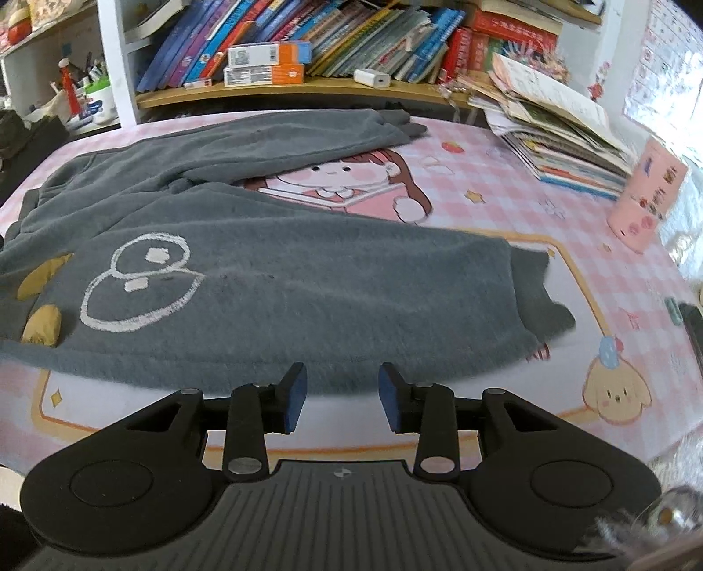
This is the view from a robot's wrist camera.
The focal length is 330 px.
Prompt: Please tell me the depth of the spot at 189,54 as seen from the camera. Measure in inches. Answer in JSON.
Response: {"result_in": 18.1}

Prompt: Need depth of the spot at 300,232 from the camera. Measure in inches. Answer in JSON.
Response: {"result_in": 10.8}

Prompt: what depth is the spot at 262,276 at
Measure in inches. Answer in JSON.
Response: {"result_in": 9.4}

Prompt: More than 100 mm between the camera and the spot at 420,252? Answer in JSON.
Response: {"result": true}

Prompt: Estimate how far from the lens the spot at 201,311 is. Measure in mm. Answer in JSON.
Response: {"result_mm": 223}

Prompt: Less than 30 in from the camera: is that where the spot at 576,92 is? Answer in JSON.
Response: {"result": true}

